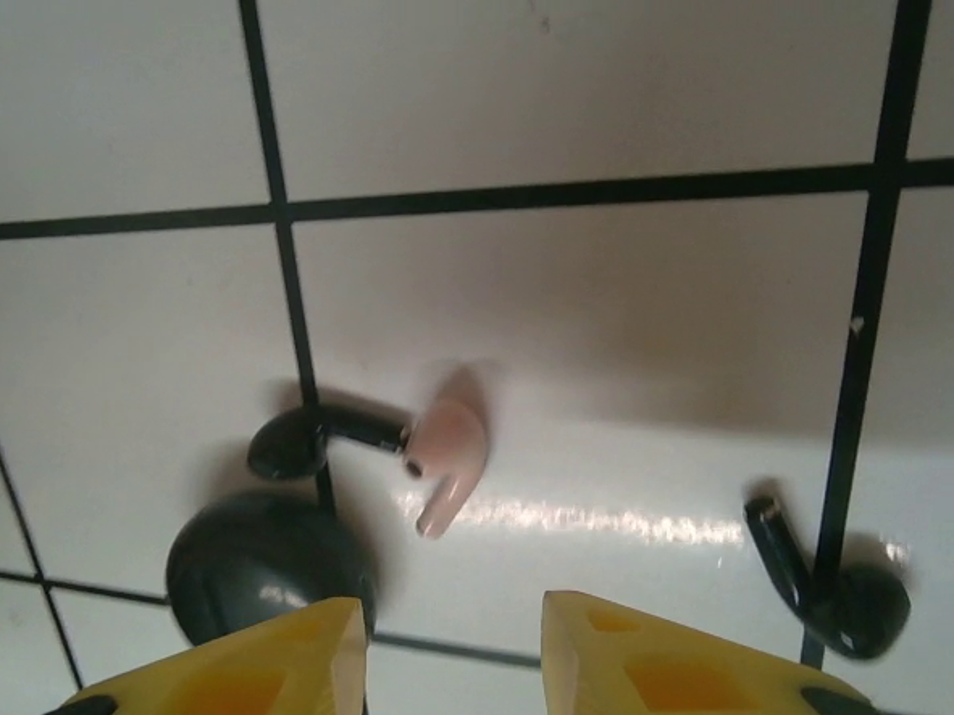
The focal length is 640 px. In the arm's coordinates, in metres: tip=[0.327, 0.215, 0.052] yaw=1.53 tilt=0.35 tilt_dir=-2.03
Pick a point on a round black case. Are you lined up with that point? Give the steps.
Round black case: pixel (270, 559)
Going straight down, the gripper lands at: (511, 503)
Gap right in the picture ≈ -0.047 m
Gap up in the picture ≈ -0.011 m
Picture right, in the arm's axes = (cos(yaw), sin(yaw)) = (cos(1.53), sin(1.53)) = (0.041, 0.999)
Picture up, in the arm's axes = (-sin(yaw), cos(yaw)) = (-0.999, 0.041)
Move = gap right · picture right + gap up · picture up = -0.047 · (0.041, 0.999) + (-0.011) · (-0.999, 0.041) = (0.009, -0.047) m
Target = tip + move = (0.327, 0.215) + (0.009, -0.047) = (0.336, 0.168) m
Distance to move = √(0.009² + (-0.047)²) = 0.048 m
Lined up (within 0.02 m)? 0.048 ≥ 0.02, so no
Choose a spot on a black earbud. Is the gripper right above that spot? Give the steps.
Black earbud: pixel (325, 438)
Going straight down, the gripper lands at: (511, 503)
Gap right in the picture ≈ -0.039 m
Gap up in the picture ≈ 0.011 m
Picture right, in the arm's axes = (cos(yaw), sin(yaw)) = (cos(1.53), sin(1.53)) = (0.041, 0.999)
Picture up, in the arm's axes = (-sin(yaw), cos(yaw)) = (-0.999, 0.041)
Move = gap right · picture right + gap up · picture up = -0.039 · (0.041, 0.999) + 0.011 · (-0.999, 0.041) = (-0.013, -0.039) m
Target = tip + move = (0.327, 0.215) + (-0.013, -0.039) = (0.314, 0.176) m
Distance to move = √((-0.013)² + (-0.039)²) = 0.041 m
Lined up (within 0.02 m)? 0.041 ≥ 0.02, so no
